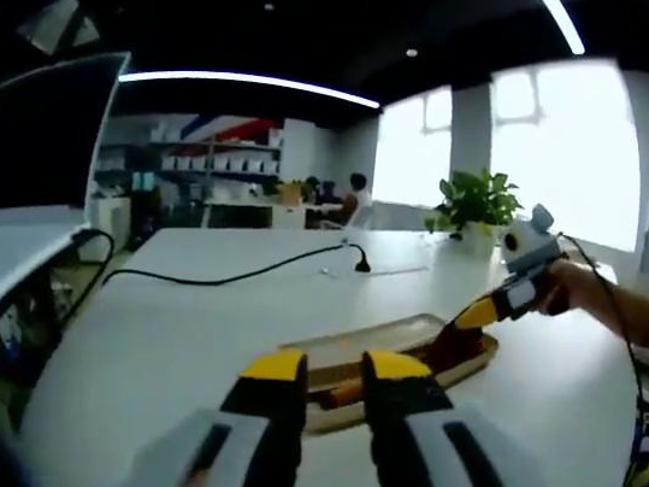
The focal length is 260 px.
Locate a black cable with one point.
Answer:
[214, 282]

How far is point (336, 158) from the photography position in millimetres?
5671

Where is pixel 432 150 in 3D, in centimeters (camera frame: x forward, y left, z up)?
(318.6, -153.5, 133.6)

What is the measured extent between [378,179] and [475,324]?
439.8cm

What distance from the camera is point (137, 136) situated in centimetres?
366.6

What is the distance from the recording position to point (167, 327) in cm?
25.5

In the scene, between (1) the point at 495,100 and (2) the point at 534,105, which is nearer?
(2) the point at 534,105

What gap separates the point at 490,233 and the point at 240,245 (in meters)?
0.881

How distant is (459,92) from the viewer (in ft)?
8.288

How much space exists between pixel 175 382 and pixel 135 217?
4069mm

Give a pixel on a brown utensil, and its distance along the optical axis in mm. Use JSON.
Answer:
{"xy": [452, 350], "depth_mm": 225}

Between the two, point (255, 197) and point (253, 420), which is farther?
point (255, 197)

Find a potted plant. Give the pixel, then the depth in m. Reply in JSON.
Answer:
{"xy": [473, 203], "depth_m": 0.892}

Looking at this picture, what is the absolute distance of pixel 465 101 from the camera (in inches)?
97.28

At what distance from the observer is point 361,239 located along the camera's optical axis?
1000mm

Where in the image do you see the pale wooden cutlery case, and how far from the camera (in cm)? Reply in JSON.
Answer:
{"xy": [408, 336], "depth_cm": 29.8}

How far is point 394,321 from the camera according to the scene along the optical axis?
32.7cm

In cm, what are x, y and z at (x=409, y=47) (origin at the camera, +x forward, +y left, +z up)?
(201.5, -89.9, 214.0)

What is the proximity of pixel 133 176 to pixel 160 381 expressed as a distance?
3.825 m

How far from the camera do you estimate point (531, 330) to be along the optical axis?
286 mm

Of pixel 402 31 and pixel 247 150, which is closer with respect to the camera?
pixel 402 31
